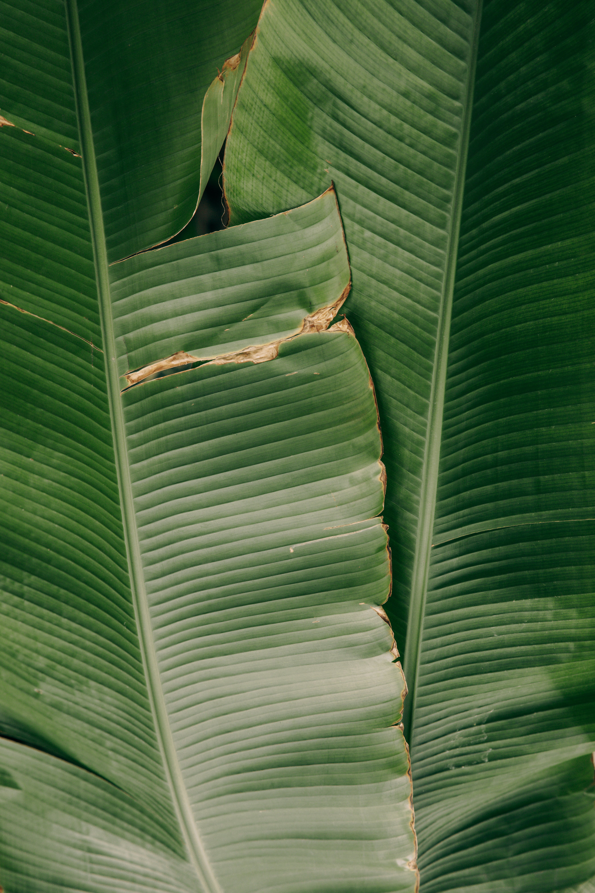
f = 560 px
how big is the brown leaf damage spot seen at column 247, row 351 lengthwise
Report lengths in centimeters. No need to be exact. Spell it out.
twenty-two centimetres
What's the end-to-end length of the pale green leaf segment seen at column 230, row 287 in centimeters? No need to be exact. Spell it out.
twenty-four centimetres
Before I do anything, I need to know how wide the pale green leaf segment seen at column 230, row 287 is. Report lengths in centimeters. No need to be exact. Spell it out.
twelve centimetres
